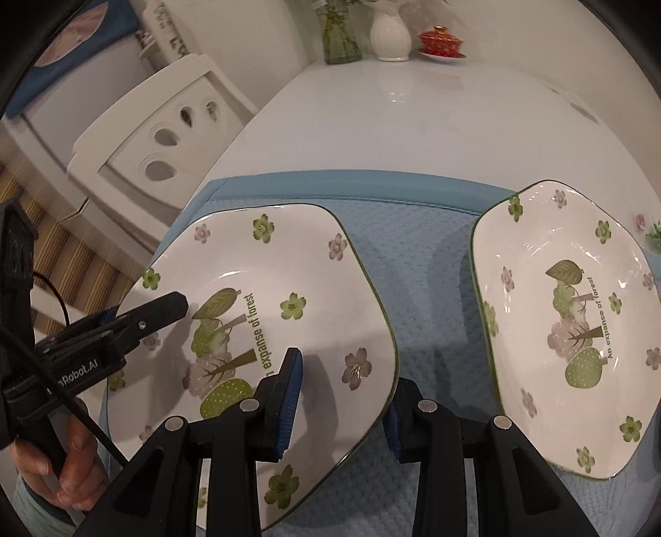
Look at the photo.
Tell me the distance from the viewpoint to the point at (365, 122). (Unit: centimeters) 24.9
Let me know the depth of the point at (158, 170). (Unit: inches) 10.8
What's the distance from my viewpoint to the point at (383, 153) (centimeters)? 21.4
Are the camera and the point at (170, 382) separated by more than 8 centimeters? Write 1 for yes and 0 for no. 1
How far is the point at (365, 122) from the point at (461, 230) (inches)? 7.6
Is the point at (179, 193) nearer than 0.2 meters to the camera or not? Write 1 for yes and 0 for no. 0
